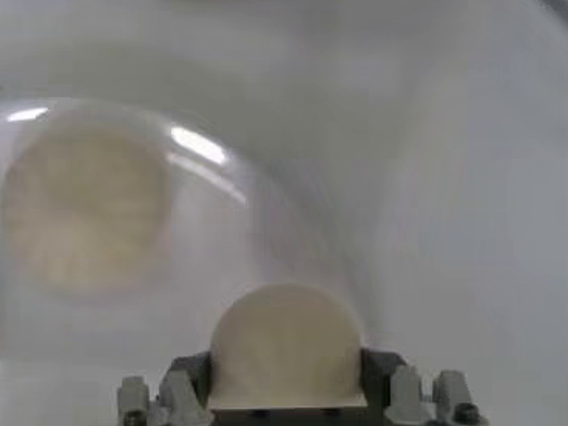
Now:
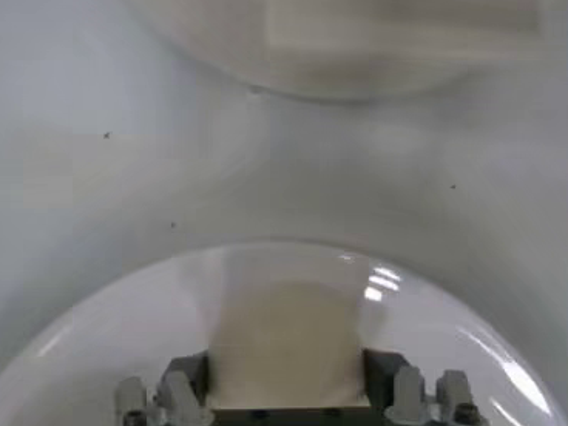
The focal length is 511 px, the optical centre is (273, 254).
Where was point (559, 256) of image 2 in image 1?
[366, 148]
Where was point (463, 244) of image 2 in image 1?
[283, 130]
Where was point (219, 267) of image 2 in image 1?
[40, 122]
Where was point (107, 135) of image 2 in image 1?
out of view
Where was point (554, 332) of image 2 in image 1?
[358, 212]
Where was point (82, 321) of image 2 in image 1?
out of view
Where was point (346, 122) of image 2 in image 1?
[180, 10]
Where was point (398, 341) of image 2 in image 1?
[212, 204]
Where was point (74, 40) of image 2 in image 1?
out of view
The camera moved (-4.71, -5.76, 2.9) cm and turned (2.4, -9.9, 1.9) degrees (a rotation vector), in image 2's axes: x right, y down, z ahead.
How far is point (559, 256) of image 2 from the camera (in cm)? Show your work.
In image 1: (366, 148)
Lens distortion: small
Without the rotation = (366, 148) rotated by (-2.4, 9.9, -1.9) degrees = (457, 161)
Disparity in x = 457 - 559 = -102 px
Pixels from centre = 457 - 273 = 184 px
Depth = (focal length * move right - pixels from centre * move ahead) / disparity = (511 * (-4.71) - 184 * 2.9) / (-102) = (-2406.81 - 533.6) / (-102) = -2940.41 / (-102) = 28.8 cm
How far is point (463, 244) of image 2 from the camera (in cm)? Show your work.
In image 1: (283, 130)
Lens distortion: small
Without the rotation = (283, 130) rotated by (-2.4, 9.9, -1.9) degrees = (368, 149)
Disparity in x = 368 - 463 = -95 px
Pixels from centre = 368 - 273 = 95 px
Depth = (focal length * move right - pixels from centre * move ahead) / disparity = (511 * (-4.71) - 95 * 2.9) / (-95) = (-2406.81 - 275.5) / (-95) = -2682.31 / (-95) = 28.2 cm
